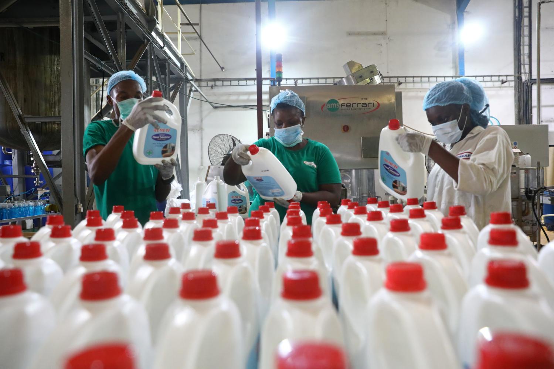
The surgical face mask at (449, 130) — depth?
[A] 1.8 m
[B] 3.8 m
A
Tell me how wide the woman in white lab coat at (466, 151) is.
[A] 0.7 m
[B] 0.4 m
B
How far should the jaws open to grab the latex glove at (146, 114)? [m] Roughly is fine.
0.1 m
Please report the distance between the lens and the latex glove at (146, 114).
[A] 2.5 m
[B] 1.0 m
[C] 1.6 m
C
